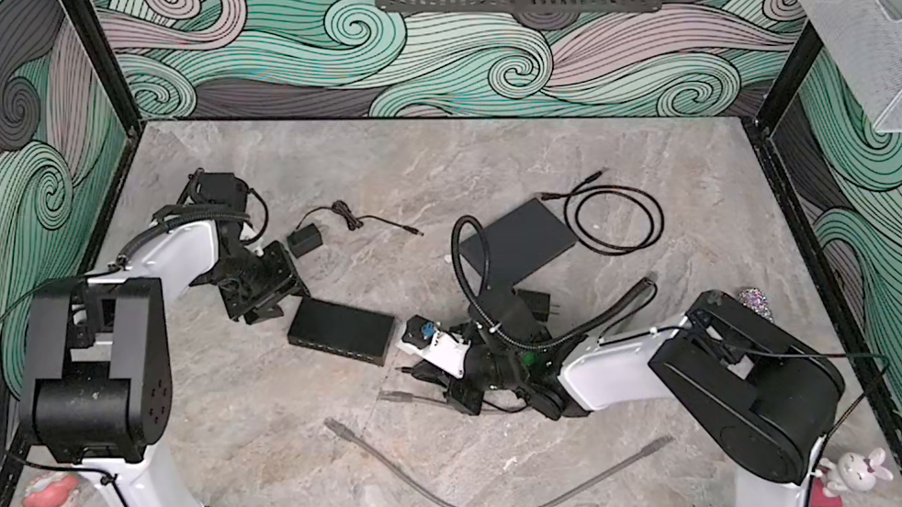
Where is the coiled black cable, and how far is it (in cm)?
(574, 198), 113.2 cm
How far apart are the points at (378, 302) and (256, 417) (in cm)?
23.5
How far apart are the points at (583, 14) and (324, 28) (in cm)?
44.2
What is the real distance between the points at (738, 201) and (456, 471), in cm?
66.6
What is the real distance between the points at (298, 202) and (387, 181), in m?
0.157
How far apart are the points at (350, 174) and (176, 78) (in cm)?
37.4
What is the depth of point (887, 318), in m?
0.977
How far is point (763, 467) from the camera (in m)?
0.506
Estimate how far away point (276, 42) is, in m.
1.179
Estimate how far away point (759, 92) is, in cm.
124.9
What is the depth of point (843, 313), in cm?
104.8
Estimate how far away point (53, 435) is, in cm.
48.9
